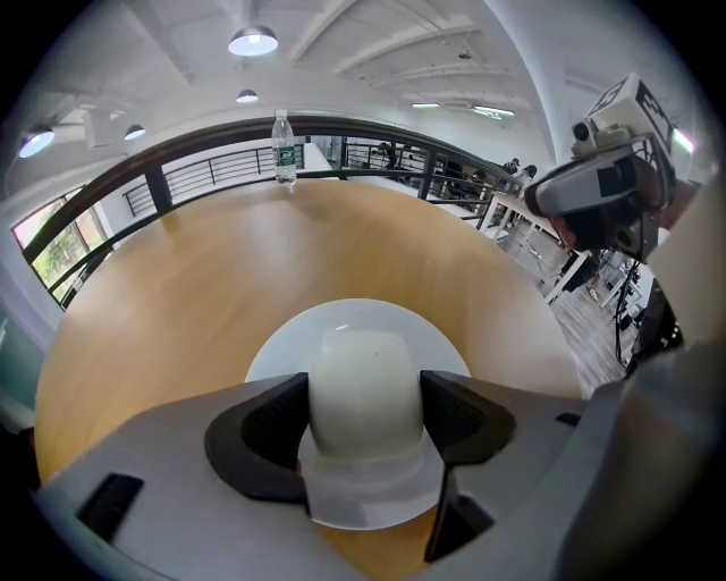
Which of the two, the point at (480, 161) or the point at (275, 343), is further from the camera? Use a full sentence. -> Of the point at (480, 161) and the point at (275, 343), the one farther from the camera is the point at (480, 161).
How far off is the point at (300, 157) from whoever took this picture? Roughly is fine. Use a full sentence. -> The range from the camera to the point at (300, 157) is 4.40 m.
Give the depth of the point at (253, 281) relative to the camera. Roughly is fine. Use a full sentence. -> The point at (253, 281) sits 0.17 m from the camera.
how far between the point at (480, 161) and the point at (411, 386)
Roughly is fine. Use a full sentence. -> The Euclidean distance from the point at (480, 161) to the point at (411, 386) measures 1.78 m.
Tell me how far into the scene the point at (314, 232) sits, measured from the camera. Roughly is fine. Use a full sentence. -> The point at (314, 232) appears at a camera distance of 0.25 m.
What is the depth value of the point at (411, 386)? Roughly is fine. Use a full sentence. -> The distance from the camera to the point at (411, 386) is 0.07 m.
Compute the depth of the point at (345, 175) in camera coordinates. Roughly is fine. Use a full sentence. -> The depth at the point at (345, 175) is 0.71 m.
